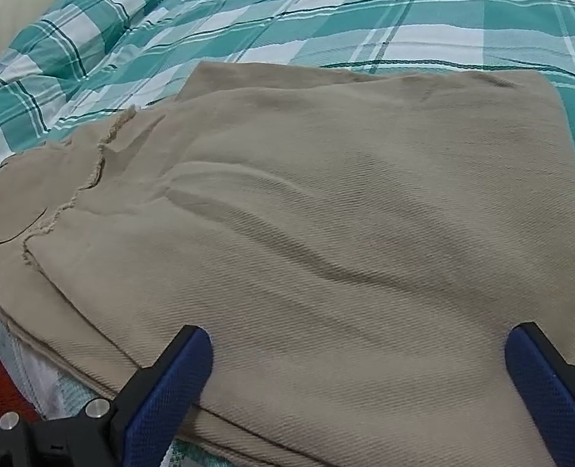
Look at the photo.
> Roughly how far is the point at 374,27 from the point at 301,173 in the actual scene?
about 23.8 centimetres
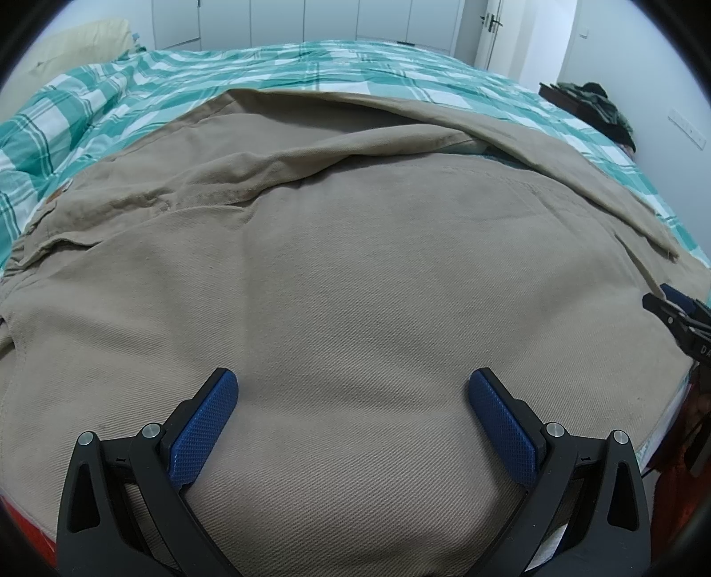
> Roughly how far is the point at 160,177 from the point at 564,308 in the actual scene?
about 31.7 centimetres
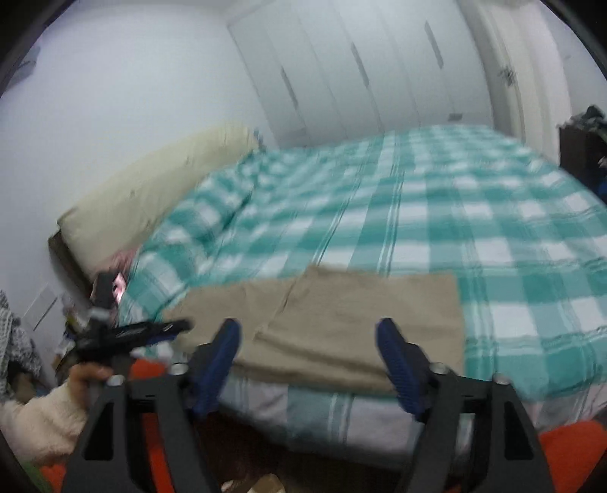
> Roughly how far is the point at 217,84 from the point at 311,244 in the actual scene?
about 206.6 centimetres
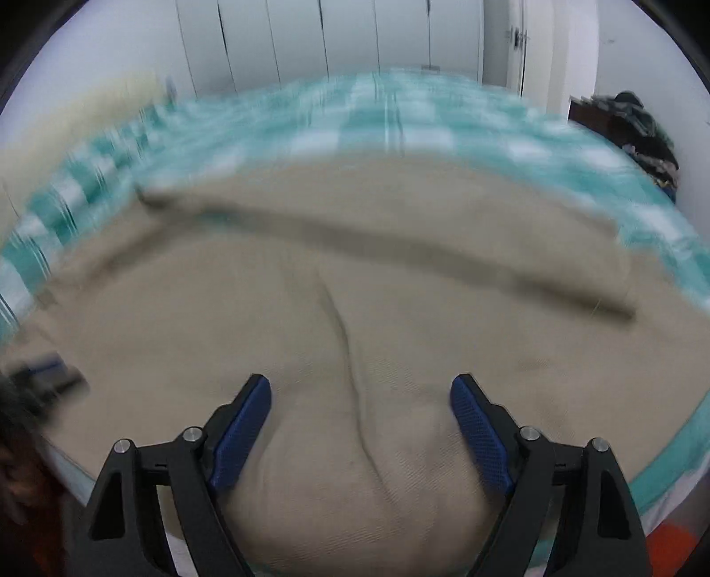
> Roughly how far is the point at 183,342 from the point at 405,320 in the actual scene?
about 13.3 centimetres
